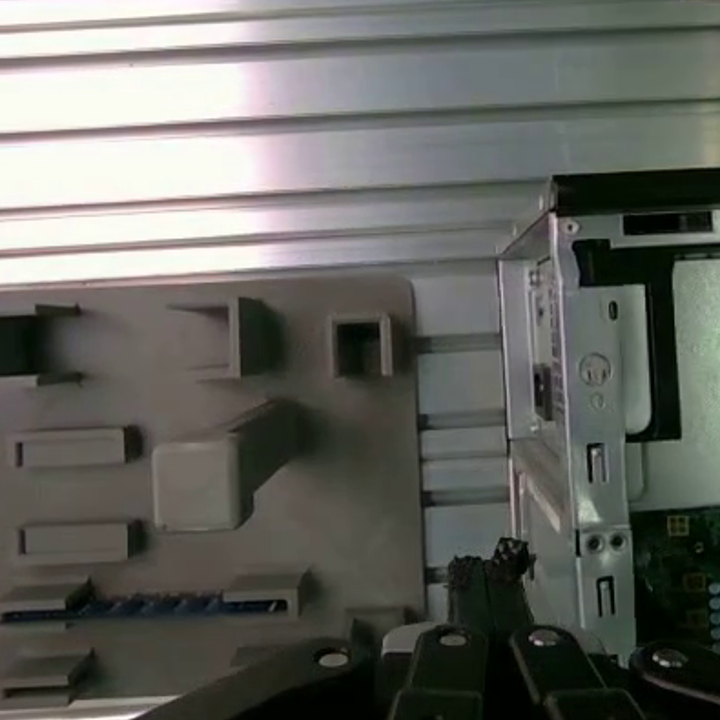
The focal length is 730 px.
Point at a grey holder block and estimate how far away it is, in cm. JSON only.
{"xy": [82, 447], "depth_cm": 35.6}
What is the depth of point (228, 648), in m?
0.362
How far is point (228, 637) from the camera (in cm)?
36.2
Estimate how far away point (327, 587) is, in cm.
36.6
